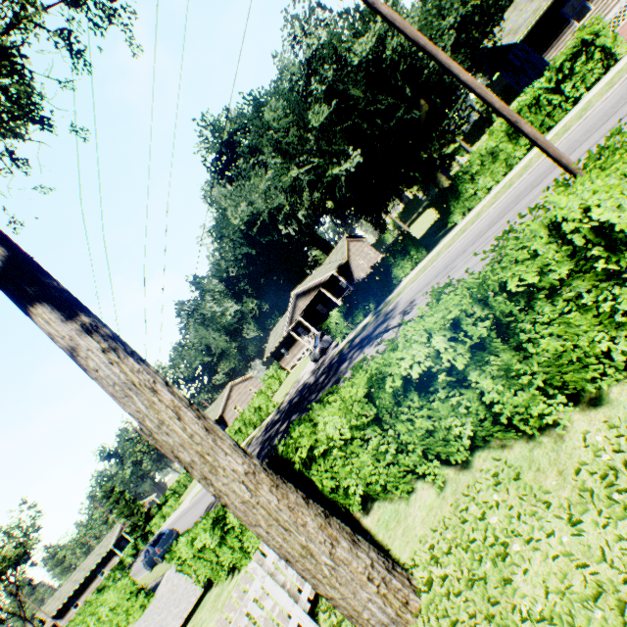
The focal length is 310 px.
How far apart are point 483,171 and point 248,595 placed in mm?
20214

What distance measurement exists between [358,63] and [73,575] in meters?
88.9

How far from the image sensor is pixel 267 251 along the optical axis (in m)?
56.0

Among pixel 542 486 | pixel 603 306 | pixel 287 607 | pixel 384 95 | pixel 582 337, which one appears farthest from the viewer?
pixel 384 95

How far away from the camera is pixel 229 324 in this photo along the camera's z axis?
78625 mm

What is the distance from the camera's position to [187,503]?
41.0 m

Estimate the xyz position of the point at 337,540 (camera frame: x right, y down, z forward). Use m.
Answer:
(0.30, 2.80, 3.87)

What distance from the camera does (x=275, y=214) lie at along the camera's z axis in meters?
49.8

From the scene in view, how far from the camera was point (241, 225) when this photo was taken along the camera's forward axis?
50188 millimetres

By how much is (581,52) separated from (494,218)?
357 inches

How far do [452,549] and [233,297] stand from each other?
197 ft

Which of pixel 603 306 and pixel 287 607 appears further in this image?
pixel 287 607

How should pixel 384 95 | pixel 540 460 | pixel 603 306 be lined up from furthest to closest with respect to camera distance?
pixel 384 95 → pixel 540 460 → pixel 603 306

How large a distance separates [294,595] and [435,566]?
2.58 m

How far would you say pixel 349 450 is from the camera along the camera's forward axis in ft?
17.6

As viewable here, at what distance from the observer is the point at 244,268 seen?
182 feet

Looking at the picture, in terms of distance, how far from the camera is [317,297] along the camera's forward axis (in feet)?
137

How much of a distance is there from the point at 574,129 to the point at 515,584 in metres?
16.1

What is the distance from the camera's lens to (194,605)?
11.4 m

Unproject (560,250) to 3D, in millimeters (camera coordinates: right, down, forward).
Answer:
(2575, -658, 3264)

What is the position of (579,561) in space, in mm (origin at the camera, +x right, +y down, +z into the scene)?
(2433, 2271, 2867)

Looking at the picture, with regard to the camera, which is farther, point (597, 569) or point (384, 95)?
point (384, 95)

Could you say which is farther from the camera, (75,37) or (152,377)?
(75,37)
